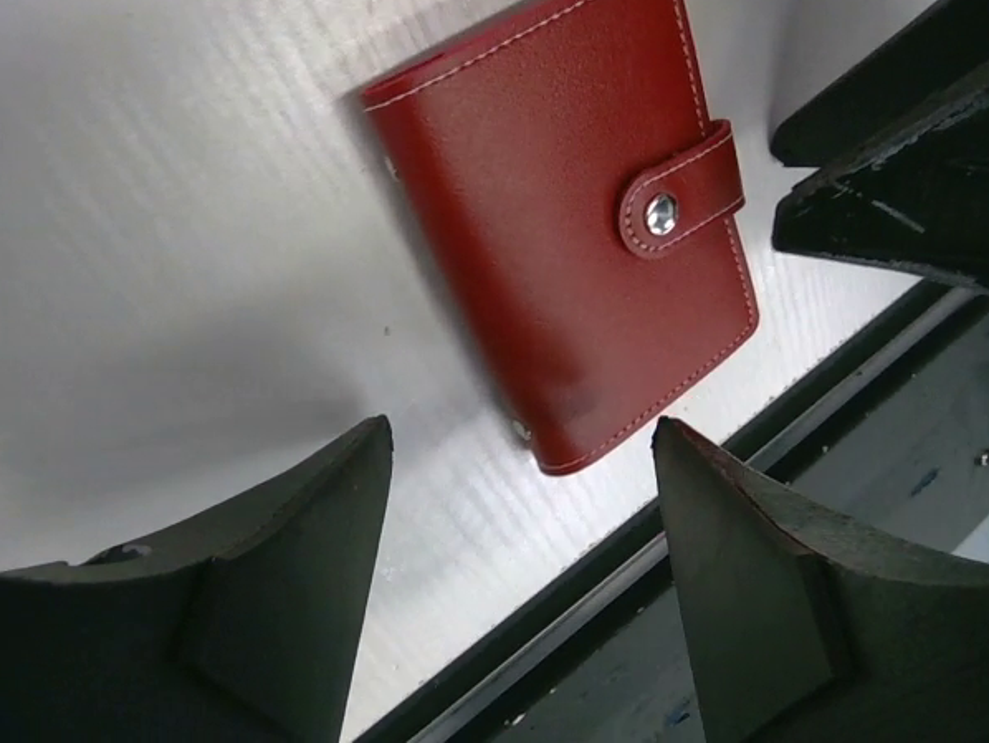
The arm's lateral step to align the jaws with the card holder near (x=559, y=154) is 1 centimetre right.
The approach depth from the fingertips to the card holder is about 4 centimetres.
